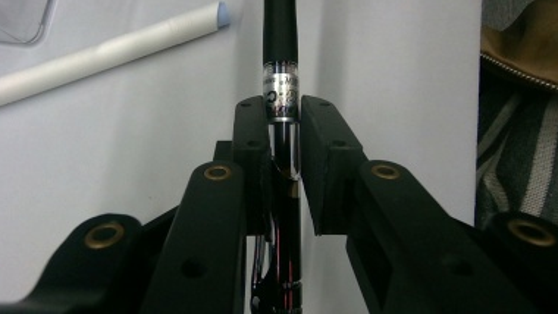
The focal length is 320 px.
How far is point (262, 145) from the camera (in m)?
0.079
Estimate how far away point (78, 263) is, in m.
0.053
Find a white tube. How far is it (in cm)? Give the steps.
Location: (58, 72)
Opposite edges: (83, 50), (91, 73)
Size in pixels = sqrt((91 - 83)**2 + (73 - 50)**2) = 24 px
Real size ~ 1.1 cm
Distance = focal length * real size / size in pixels = 320 * 1.1 / 24 = 14.7 cm
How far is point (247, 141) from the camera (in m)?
0.080
